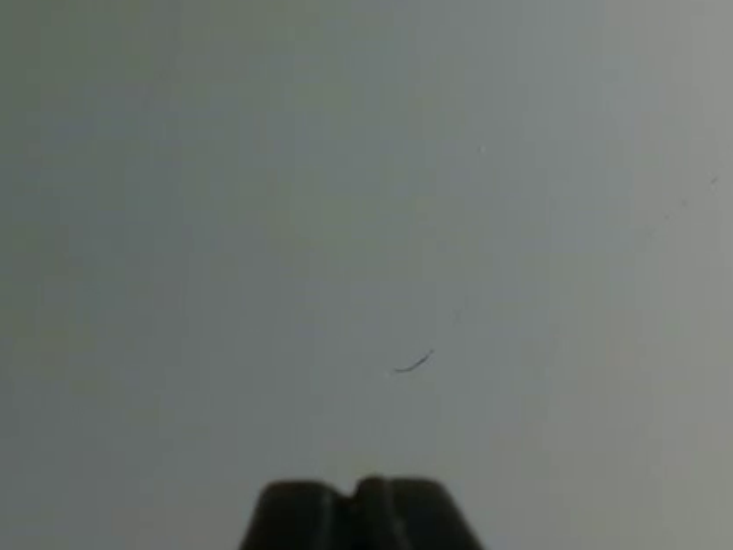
(1) Find the depth of the spot at (101, 41). Give it in cm.
Solution: 36 centimetres from the camera.
(2) how far away is the spot at (212, 405) from the camera in this shot
Give it in cm.
Solution: Close to 36 centimetres.
(3) How far away from the viewer does the spot at (657, 96) sit, in cm?
Solution: About 38 centimetres.
(4) Depth estimate for the spot at (221, 296), please. Give it in cm.
Solution: Around 36 centimetres.
(5) Depth estimate for the spot at (288, 119), please. Give it in cm.
Solution: I'd estimate 36 centimetres.
(6) Guess how far the spot at (313, 177) is from the lens. Give it in cm.
Solution: It's roughly 36 centimetres from the lens.
(7) What's the distance to the spot at (576, 400) from the camera position, in cm?
Solution: Roughly 37 centimetres from the viewpoint.
